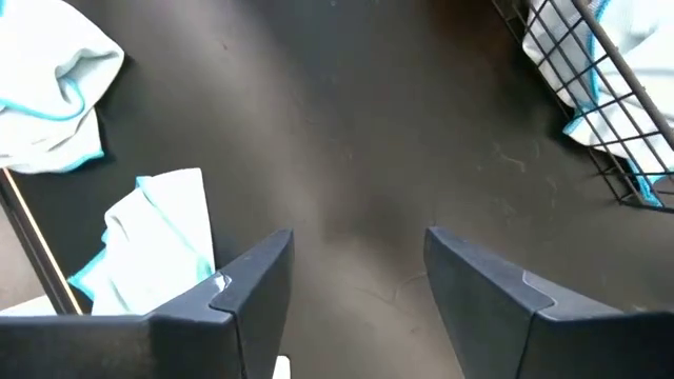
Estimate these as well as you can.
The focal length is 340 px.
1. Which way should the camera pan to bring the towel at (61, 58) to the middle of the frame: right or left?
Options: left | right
left
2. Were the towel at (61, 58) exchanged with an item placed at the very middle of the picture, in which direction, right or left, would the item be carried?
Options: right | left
left
